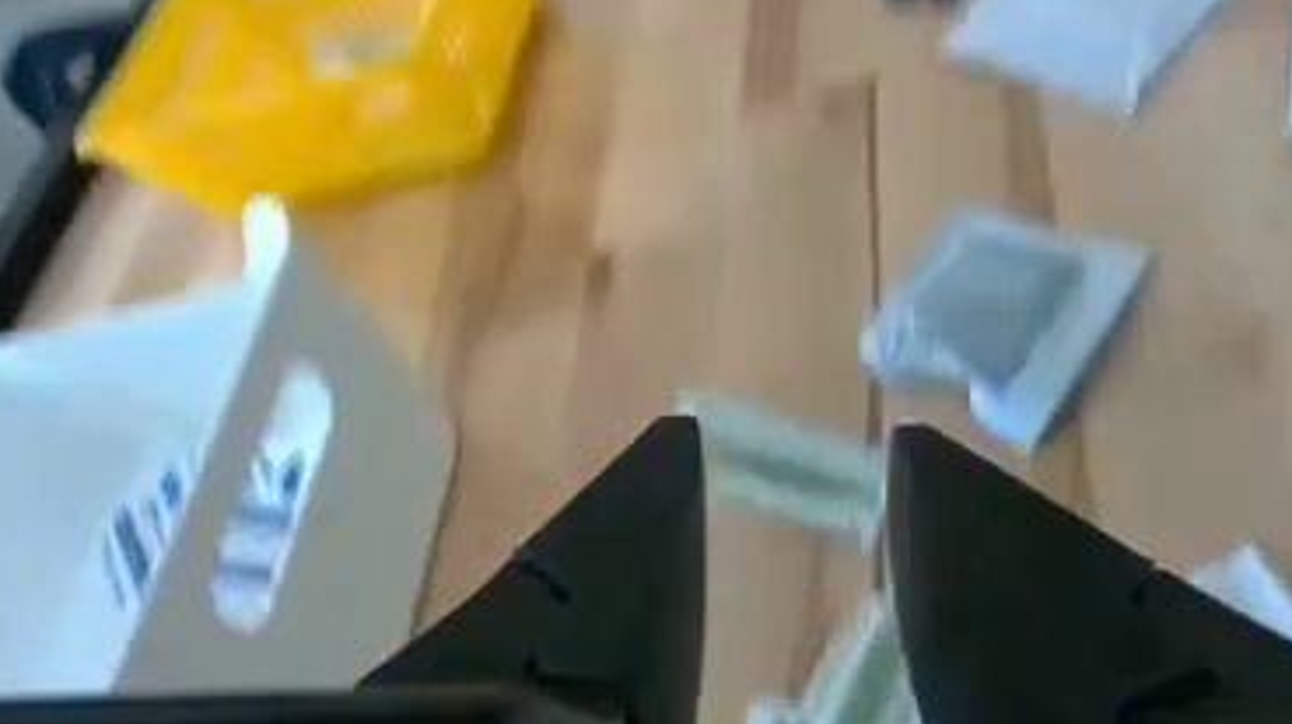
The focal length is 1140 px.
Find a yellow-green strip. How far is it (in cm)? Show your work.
Position in the image: (793, 466)
Edges: (764, 509), (794, 420)
Apparent size = sqrt((794 - 764)**2 + (509 - 420)**2) = 94 px
True size ~ 2.2 cm
Depth = focal length * true size / apparent size = 1140 * 2.2 / 94 = 26.7 cm
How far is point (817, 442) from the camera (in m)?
0.259
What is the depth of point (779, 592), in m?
0.241
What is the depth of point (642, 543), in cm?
7.9
